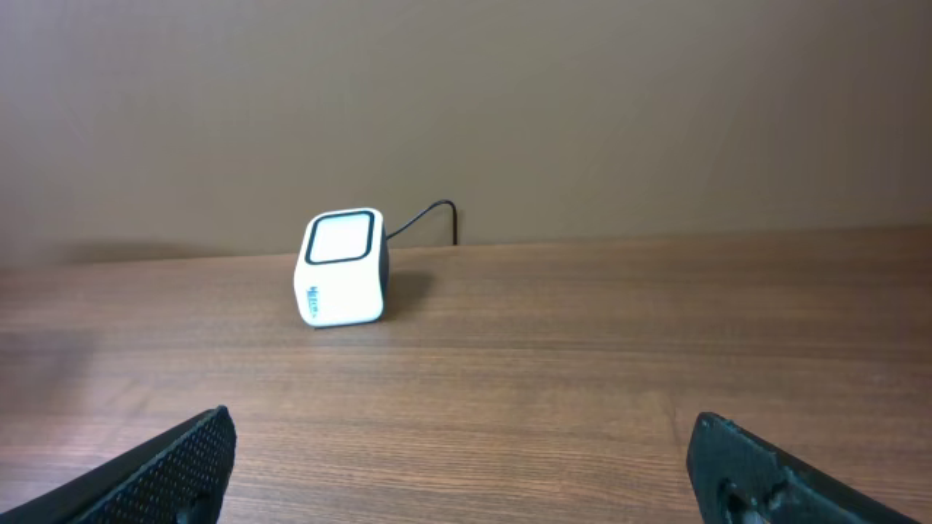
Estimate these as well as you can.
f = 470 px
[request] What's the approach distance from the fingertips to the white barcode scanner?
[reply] 14.2 in
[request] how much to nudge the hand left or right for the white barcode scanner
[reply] 4.9 in left
